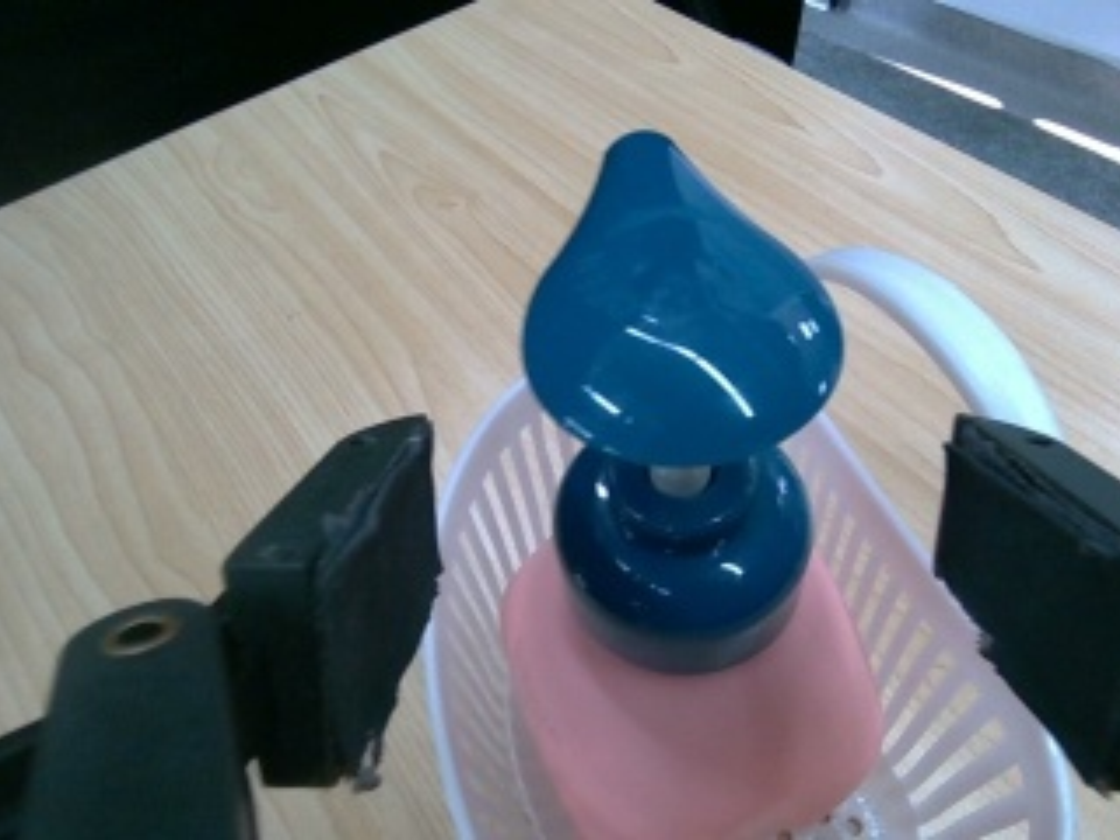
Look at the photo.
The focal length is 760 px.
Scanning the photo bottom row first and moving up, which gets encountered later, the pink soap bottle at (698,715) or the dark blue pump cap at (680,323)?
=> The dark blue pump cap
Which half of the picture would contain the part of the white slotted basket at (964,778), right or left, after a flip that keeps the left and right edges where they are?
=> Right
If a lamp at the camera lit two equally pale objects, which would get more light, the pink soap bottle at (698,715) or the dark blue pump cap at (680,323)?
=> The dark blue pump cap
